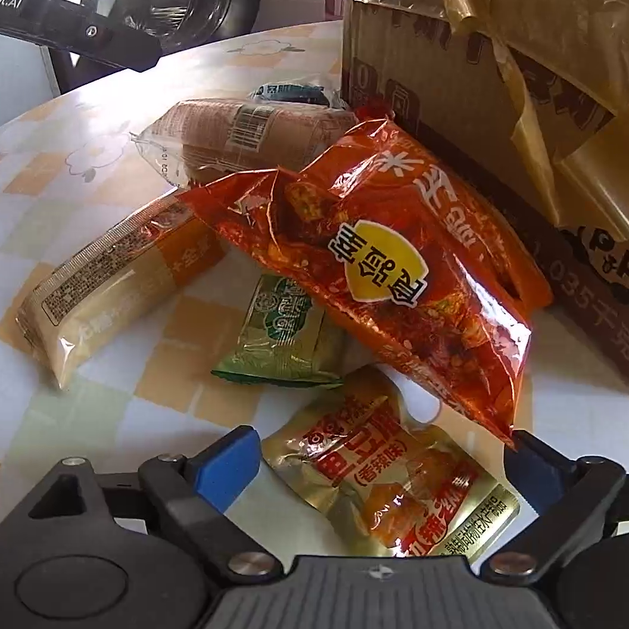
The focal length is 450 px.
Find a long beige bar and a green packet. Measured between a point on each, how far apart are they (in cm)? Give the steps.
Long beige bar: pixel (111, 286), depth ≈ 16.6 cm
Green packet: pixel (281, 333), depth ≈ 17.2 cm
Offset across the image ≈ 8.0 cm
Depth offset = 17.2 − 16.6 = 0.6 cm
Distance = √(offset across the image² + depth offset²) = √(8.0² + 0.6²) = 8.0 cm
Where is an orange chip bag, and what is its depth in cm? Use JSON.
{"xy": [385, 268], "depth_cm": 13.9}
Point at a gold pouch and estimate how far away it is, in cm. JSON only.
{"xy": [409, 483], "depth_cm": 15.2}
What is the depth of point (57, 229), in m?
0.22
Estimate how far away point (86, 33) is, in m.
0.13
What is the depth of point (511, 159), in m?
0.20
